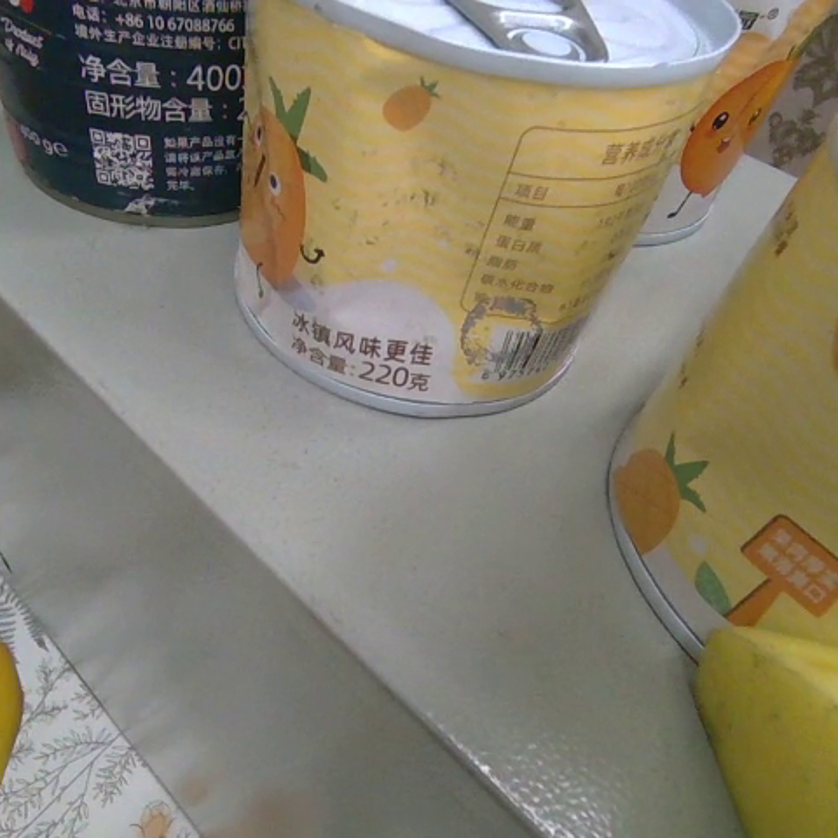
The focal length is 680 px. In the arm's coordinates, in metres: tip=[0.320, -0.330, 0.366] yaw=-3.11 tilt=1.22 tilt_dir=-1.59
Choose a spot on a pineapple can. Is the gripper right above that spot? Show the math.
Pineapple can: at (479, 192)
Going straight down, the gripper lands at: (357, 668)
Gap right in the image: about 0.011 m
Gap up in the image: about 0.047 m
Image right, in the arm's axes = (cos(yaw), sin(yaw)) = (cos(-3.11), sin(-3.11)) = (-1.000, -0.032)
Image up, in the arm's axes = (-sin(yaw), cos(yaw)) = (0.032, -1.000)
Move = gap right * image right + gap up * image up = 0.011 * (-1.000, -0.032) + 0.047 * (0.032, -1.000) = (-0.009, -0.047) m
New position = tip + move = (0.320, -0.330) + (-0.009, -0.047) = (0.311, -0.377) m
Distance to move = sqrt((-0.009)^2 + (-0.047)^2) = 0.048 m
Lined up (within 0.02 m)? 0.048 >= 0.02, so no
